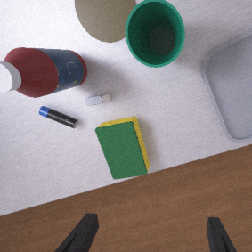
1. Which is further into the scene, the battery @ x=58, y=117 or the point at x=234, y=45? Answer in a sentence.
Looking at the battery @ x=58, y=117 and the point at x=234, y=45, the one further back is the battery @ x=58, y=117.
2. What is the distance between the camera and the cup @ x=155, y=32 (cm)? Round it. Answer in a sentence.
The cup @ x=155, y=32 has a depth from the camera of 34 centimeters.
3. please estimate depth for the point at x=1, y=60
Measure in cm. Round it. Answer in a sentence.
The estimated depth of the point at x=1, y=60 from the camera is 43 centimeters.
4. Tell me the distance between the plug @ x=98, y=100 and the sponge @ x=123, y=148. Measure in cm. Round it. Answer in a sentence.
The sponge @ x=123, y=148 lies at a distance from the plug @ x=98, y=100 of about 10 centimeters.
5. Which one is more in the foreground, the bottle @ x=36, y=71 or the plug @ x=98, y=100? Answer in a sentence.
Of the plug @ x=98, y=100 and the bottle @ x=36, y=71, the one nearer the lens is the bottle.
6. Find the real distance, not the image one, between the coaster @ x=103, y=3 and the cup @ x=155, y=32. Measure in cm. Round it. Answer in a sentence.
As the crow flies, the coaster @ x=103, y=3 to the cup @ x=155, y=32 is 9 centimeters.
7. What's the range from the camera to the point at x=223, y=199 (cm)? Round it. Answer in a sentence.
The distance from the camera to the point at x=223, y=199 is 108 centimeters.
